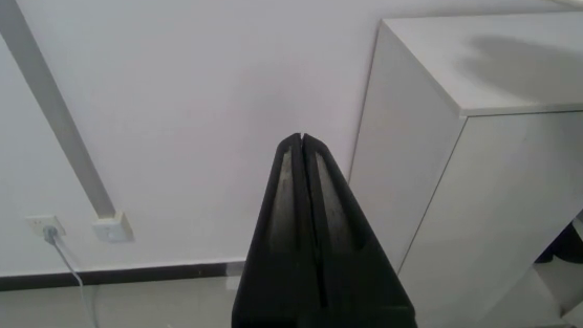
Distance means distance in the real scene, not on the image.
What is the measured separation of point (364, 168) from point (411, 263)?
0.211 meters

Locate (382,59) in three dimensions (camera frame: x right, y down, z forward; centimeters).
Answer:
(14.6, -16.9, 56.2)

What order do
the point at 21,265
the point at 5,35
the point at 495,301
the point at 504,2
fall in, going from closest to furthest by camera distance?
1. the point at 5,35
2. the point at 504,2
3. the point at 495,301
4. the point at 21,265

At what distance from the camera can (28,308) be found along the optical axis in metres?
0.931

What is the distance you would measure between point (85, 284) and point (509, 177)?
42.42 inches

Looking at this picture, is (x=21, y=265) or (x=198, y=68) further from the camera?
(x=21, y=265)

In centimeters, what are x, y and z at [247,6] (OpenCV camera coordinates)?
(-6.7, -24.0, 52.0)

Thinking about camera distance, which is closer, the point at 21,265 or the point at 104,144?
the point at 104,144

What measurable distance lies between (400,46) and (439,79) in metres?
0.113

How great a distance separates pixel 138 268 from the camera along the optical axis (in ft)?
3.124

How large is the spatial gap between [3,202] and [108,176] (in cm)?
25.5

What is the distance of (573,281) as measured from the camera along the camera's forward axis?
2.708ft

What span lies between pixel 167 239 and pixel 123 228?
12.1cm

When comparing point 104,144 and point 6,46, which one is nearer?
point 6,46

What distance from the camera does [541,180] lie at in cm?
44.2

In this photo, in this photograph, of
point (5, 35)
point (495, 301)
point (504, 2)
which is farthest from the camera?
point (495, 301)

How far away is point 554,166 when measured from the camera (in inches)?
16.72

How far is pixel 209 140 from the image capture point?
0.682m

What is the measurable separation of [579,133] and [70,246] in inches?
40.69

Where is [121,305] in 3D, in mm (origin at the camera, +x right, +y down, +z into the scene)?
(-483, 401, 952)

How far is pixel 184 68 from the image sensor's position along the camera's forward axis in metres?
0.572

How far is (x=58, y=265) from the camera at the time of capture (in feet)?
2.975

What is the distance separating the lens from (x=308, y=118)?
2.224 feet
